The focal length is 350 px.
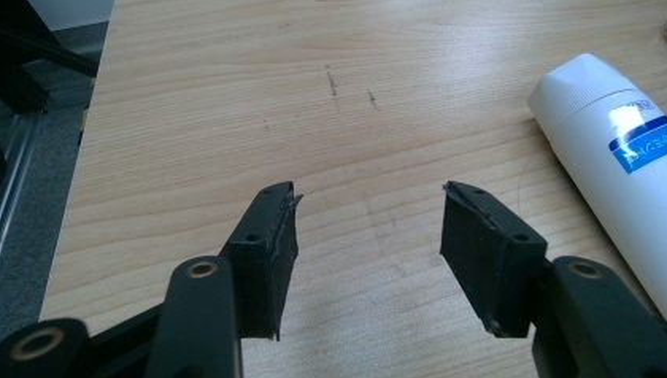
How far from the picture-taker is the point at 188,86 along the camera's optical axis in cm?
21.7

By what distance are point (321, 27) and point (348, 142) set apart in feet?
0.356

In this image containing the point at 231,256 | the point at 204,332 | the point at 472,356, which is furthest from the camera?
the point at 472,356

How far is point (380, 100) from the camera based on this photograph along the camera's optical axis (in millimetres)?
200

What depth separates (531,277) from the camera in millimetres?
71

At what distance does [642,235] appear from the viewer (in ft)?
0.416

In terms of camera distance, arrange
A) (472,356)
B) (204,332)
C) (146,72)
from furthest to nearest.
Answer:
(146,72)
(472,356)
(204,332)

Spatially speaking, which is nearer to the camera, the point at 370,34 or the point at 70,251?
the point at 70,251

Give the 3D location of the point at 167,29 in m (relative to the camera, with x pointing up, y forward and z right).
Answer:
(0.118, 0.253, -0.123)

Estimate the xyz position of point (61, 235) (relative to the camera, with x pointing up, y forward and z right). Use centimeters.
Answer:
(-2.2, 16.3, -13.0)

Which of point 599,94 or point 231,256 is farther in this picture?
point 599,94

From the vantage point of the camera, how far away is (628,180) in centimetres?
13.1

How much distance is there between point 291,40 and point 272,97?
0.057m

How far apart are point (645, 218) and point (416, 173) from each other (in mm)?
88

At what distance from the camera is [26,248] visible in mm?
852

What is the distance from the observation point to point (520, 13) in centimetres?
24.0

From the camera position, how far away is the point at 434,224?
15.5 cm

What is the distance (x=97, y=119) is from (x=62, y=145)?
1.072 m

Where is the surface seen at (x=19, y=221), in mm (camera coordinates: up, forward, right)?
(-85, 897, -822)

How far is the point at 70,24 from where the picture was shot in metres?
1.170

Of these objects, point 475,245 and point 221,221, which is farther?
point 221,221

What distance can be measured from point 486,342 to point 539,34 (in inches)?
8.04

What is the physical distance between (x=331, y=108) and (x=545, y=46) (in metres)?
0.146
